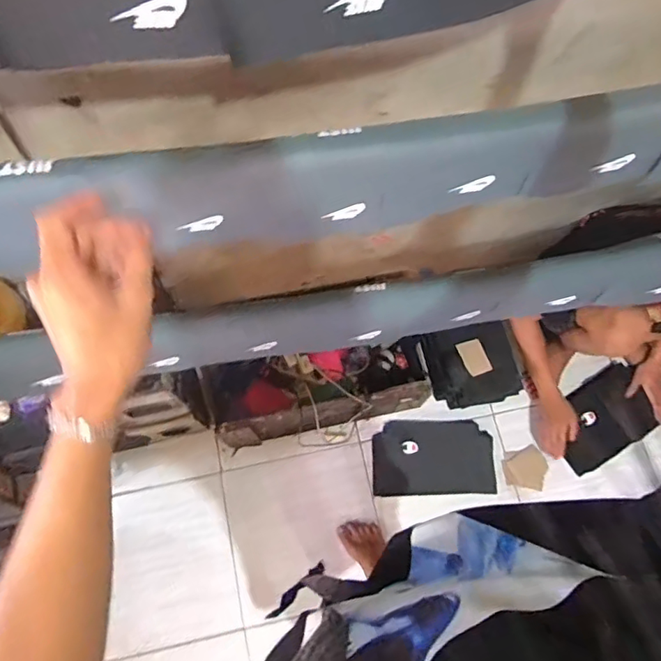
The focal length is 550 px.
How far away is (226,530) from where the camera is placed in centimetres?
137.7

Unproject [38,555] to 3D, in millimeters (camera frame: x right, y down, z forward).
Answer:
(-185, 142, 345)

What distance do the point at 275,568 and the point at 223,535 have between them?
0.508ft

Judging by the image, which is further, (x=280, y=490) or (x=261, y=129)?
(x=280, y=490)

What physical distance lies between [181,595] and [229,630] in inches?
5.44

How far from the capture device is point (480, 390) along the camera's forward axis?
137.4cm

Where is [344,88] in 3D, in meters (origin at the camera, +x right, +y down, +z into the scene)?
(0.020, -0.354, 0.796)

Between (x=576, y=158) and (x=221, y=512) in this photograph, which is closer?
(x=576, y=158)

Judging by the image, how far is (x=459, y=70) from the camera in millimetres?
781

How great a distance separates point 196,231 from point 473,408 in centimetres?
102.5

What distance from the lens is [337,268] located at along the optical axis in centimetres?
129.0

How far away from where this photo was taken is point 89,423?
1.174ft

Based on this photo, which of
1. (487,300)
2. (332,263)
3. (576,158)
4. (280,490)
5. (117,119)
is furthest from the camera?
(280,490)

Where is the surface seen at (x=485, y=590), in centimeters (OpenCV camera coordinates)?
(9.0, 15.0, 31.5)

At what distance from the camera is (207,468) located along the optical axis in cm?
140.6

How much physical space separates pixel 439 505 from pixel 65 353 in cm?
123.2

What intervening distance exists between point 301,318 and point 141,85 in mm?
690

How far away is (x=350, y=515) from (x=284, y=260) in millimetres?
671

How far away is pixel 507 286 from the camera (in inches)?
34.66

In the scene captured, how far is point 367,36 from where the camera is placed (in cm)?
50.8

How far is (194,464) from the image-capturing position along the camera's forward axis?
1399 mm

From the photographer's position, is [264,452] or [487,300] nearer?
[487,300]

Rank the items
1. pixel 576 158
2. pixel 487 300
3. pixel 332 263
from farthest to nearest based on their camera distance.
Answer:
pixel 332 263
pixel 487 300
pixel 576 158
